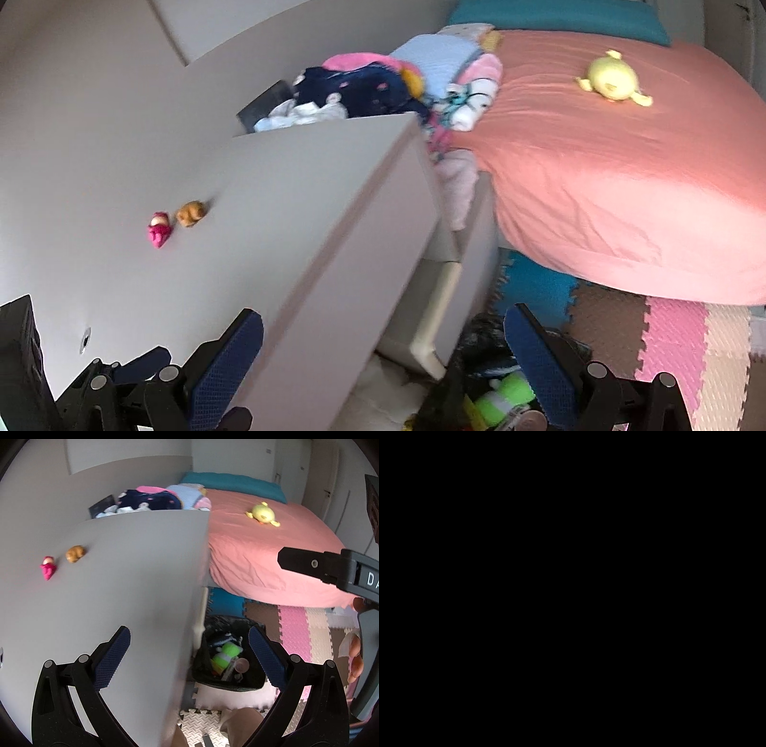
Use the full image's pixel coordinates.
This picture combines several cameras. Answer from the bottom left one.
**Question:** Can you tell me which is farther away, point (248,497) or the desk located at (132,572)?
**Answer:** Point (248,497)

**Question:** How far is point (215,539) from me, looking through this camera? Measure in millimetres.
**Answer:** 767 mm

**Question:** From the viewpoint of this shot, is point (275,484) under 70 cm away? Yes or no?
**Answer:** No

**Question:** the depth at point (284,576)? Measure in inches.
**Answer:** 30.6 in

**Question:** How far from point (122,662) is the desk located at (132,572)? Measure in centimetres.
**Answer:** 14.0 cm

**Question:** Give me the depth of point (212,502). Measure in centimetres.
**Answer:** 113.7 cm

